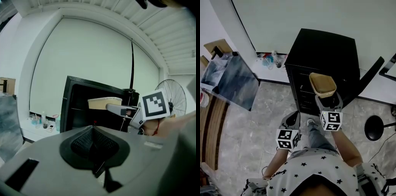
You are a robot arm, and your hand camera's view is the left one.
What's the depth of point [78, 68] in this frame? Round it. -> 76 centimetres.
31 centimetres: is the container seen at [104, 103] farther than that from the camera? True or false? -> False.
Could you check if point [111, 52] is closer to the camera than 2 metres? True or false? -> True.
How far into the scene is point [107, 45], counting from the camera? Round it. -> 86 centimetres.
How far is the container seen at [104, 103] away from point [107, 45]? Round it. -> 118 centimetres.
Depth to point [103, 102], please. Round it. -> 25 centimetres.
